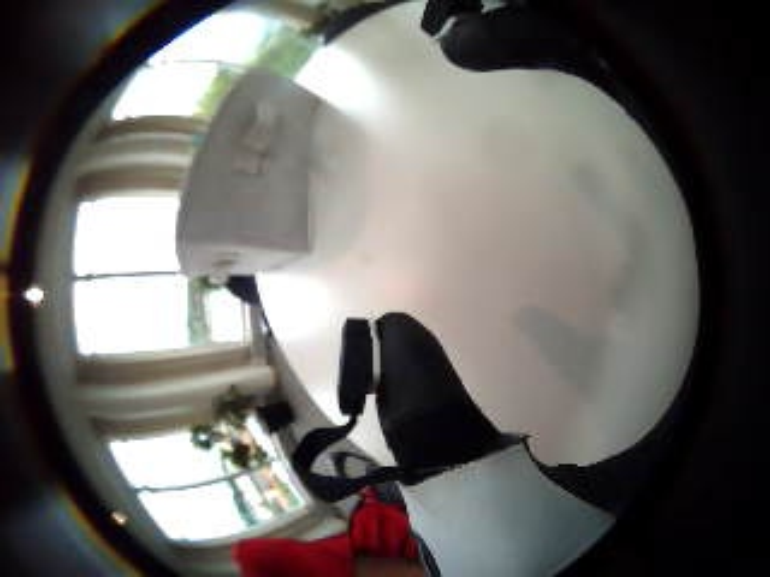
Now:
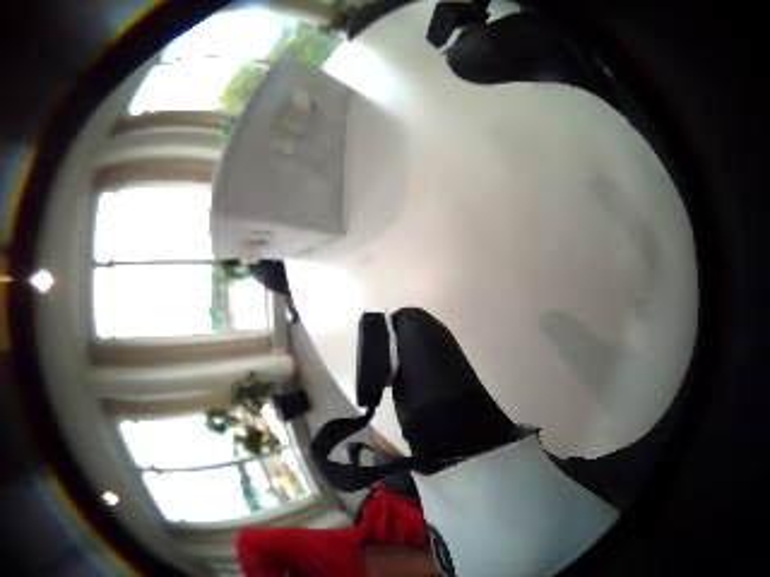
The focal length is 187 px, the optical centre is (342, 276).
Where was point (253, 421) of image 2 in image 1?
[239, 435]
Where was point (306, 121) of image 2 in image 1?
[271, 136]
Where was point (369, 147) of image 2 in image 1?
[334, 163]
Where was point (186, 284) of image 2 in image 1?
[166, 297]
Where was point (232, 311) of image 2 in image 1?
[209, 323]
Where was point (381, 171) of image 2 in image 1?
[345, 188]
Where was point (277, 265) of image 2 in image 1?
[249, 280]
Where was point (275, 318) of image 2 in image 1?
[252, 329]
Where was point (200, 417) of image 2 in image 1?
[185, 434]
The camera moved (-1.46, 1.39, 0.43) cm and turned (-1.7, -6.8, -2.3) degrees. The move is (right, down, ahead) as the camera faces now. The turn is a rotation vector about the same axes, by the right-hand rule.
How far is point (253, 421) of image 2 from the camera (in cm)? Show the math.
Same point in image 1: (239, 435)
Lens distortion: too large to triangulate
Depth by eye ≈ 164.4 cm
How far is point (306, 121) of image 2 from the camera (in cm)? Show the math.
Same point in image 1: (271, 136)
Lens distortion: too large to triangulate
Depth by eye ≈ 22.0 cm
